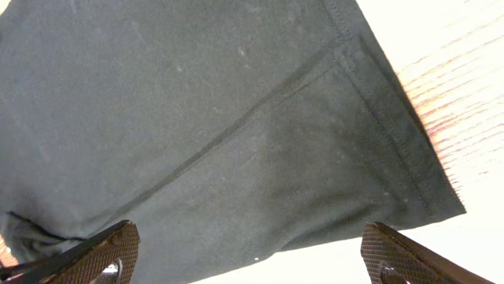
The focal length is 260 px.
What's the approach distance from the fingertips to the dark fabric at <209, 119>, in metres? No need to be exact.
0.14 metres
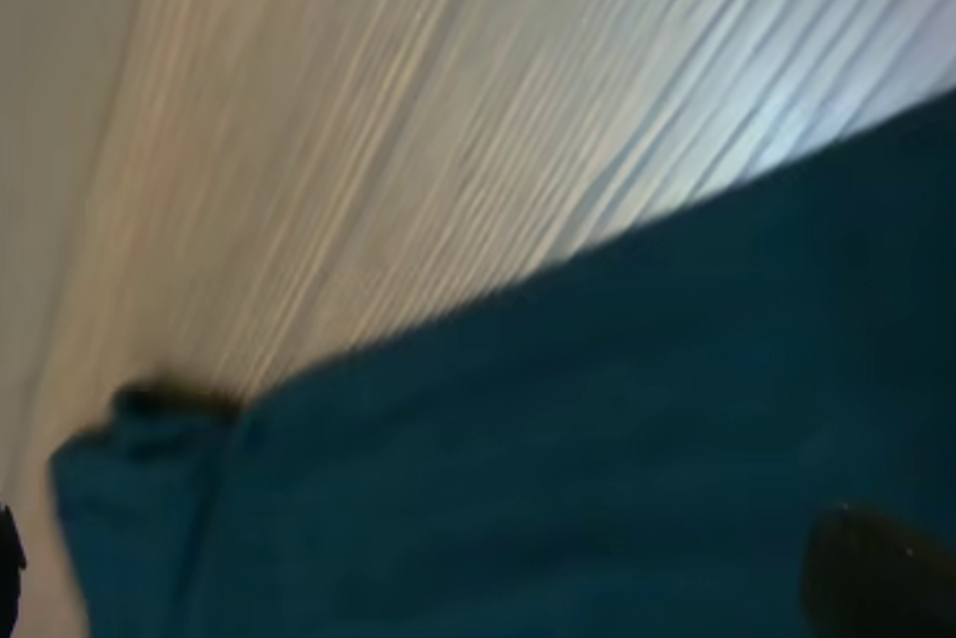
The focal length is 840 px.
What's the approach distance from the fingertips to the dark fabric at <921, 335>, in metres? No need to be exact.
0.13 metres
